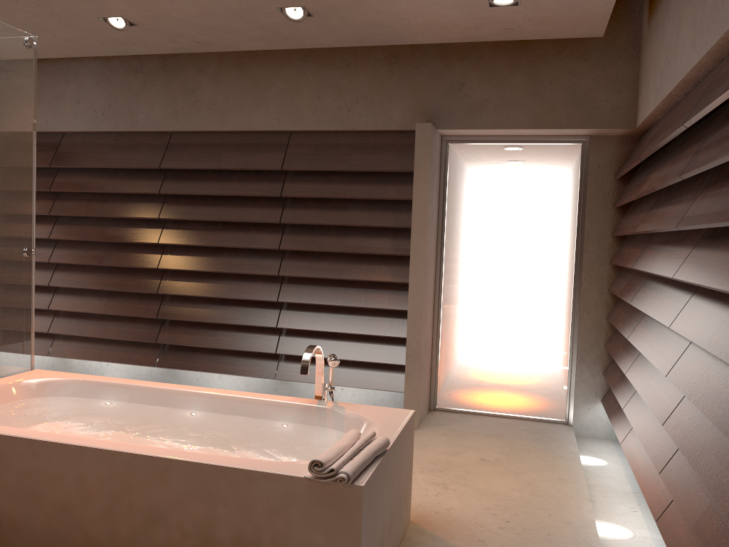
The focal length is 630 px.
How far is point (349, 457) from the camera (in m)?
2.071
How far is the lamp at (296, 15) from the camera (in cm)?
354.9
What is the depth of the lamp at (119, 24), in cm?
383.7
